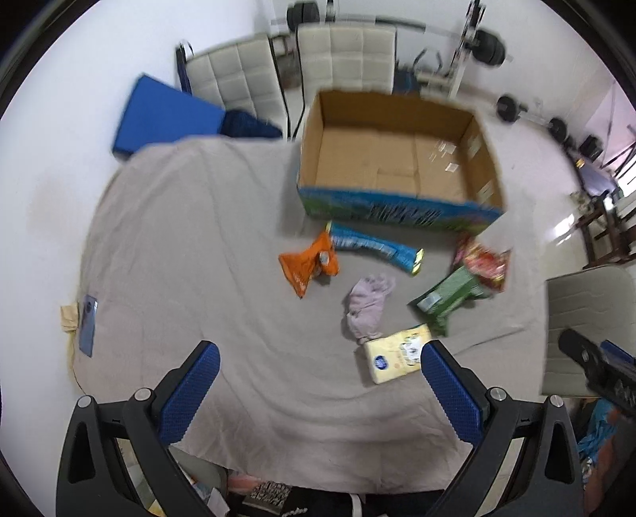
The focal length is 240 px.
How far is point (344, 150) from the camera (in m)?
0.460
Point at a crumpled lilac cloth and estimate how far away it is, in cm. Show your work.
Location: (367, 306)
Edge pixels: (356, 341), (375, 275)
Size in pixels = sqrt((375 - 356)^2 + (341 - 275)^2) = 69 px
Real size ≈ 10.5 cm
Distance from the camera = focal length * real size / size in pixels = 240 * 10.5 / 69 = 36.5 cm
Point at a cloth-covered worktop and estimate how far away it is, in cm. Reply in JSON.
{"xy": [179, 246], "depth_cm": 43.2}
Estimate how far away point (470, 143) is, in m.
0.383
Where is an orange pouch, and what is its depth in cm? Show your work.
Location: (308, 264)
Edge pixels: (286, 279), (335, 252)
Size in pixels = sqrt((335 - 286)^2 + (279 - 252)^2) = 56 px
Real size ≈ 9.1 cm
Distance from the camera = focal length * real size / size in pixels = 240 * 9.1 / 56 = 39.0 cm
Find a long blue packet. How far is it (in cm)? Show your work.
Location: (373, 246)
Edge pixels: (330, 235), (421, 263)
Size in pixels = sqrt((421 - 330)^2 + (263 - 235)^2) = 95 px
Real size ≈ 16.0 cm
Distance from the camera = focal length * real size / size in pixels = 240 * 16.0 / 95 = 40.4 cm
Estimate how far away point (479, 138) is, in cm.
34.2
